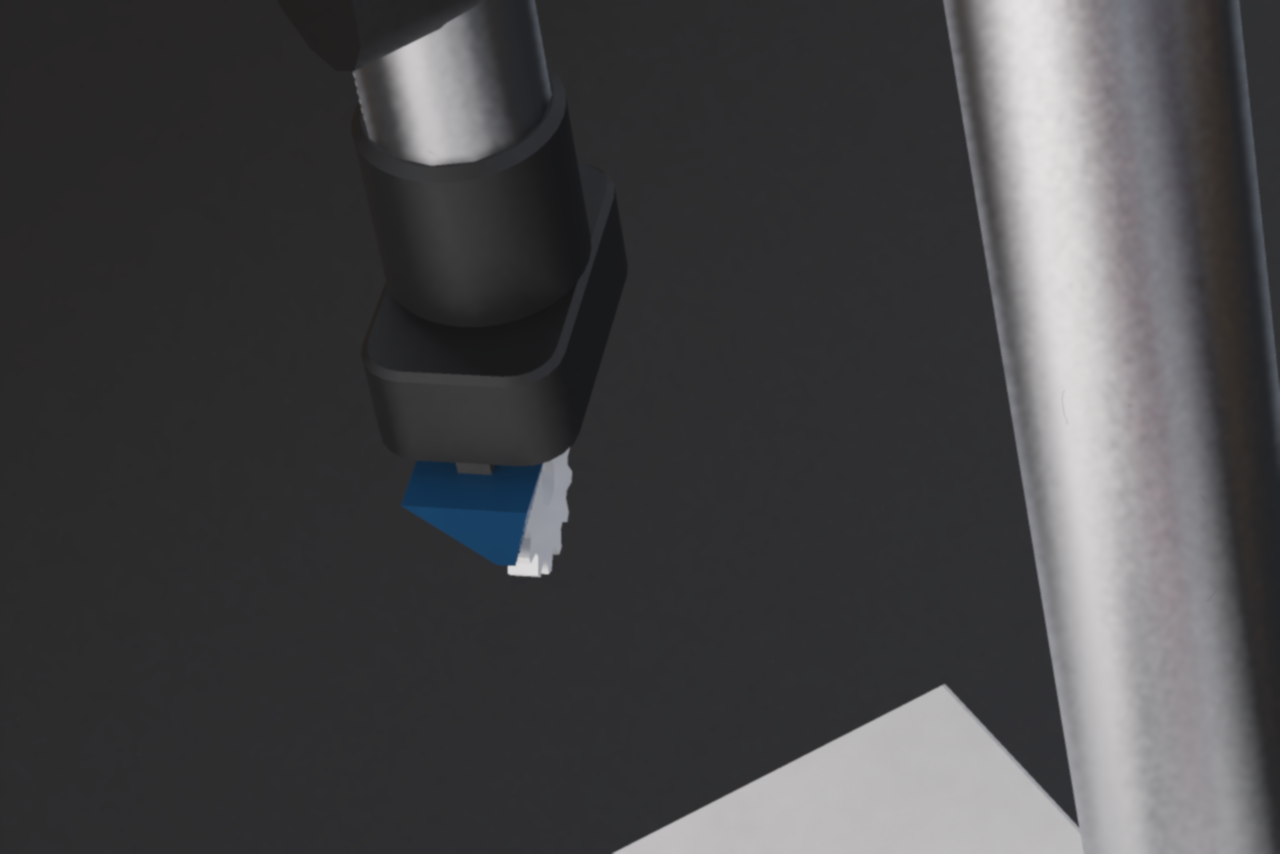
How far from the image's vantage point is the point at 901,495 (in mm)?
2465

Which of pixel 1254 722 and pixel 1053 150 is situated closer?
pixel 1053 150

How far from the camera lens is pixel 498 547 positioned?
1033mm

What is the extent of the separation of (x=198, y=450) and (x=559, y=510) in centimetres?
159.5

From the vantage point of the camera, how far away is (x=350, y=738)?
2.379 m

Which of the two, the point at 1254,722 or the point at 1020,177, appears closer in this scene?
the point at 1020,177

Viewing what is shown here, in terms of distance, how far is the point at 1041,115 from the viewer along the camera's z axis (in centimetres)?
62.0

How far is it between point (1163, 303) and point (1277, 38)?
2.217 m

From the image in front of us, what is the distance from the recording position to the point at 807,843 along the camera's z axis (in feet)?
3.649

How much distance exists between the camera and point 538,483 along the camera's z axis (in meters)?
1.062

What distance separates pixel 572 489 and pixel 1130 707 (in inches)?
72.26

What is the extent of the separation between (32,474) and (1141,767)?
2.031m

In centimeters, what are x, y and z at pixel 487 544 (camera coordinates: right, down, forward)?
(-4.4, 3.4, 103.1)

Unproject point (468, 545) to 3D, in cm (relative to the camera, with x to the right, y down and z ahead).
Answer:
(-5.0, 3.5, 103.5)

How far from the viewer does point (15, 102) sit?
3085 mm

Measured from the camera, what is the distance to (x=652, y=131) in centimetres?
286.7

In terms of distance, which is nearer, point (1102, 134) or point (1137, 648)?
point (1102, 134)

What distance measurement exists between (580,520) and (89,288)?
1.807 ft

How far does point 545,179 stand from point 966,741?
27.0cm

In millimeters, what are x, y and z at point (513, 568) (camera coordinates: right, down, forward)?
(-38, 43, 1069)

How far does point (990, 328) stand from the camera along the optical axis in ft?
8.496
